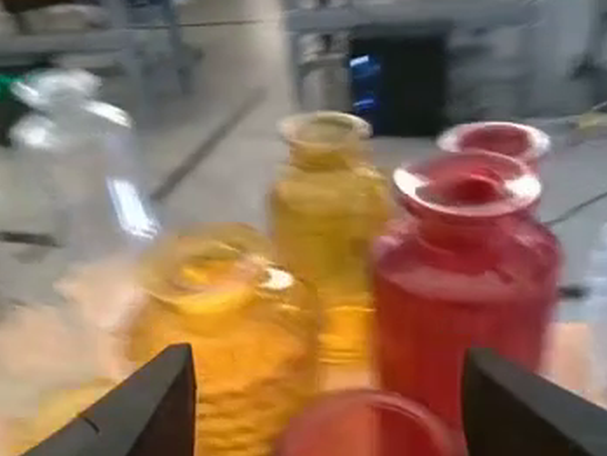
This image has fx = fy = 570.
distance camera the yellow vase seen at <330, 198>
Around 23.2 centimetres

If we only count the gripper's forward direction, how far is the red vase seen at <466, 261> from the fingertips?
Around 3.9 centimetres

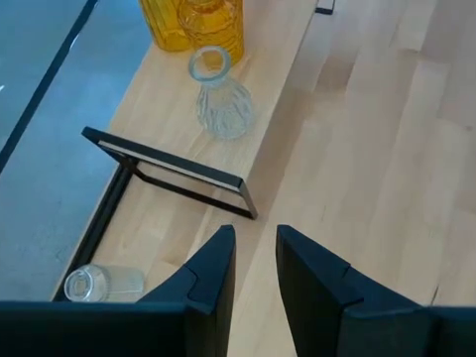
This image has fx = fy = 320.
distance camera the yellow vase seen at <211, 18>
Around 34.0 centimetres

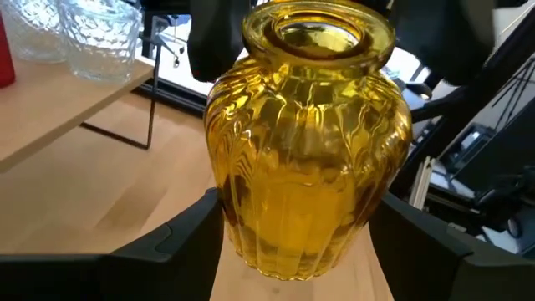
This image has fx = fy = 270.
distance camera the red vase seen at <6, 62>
Around 23.3 centimetres

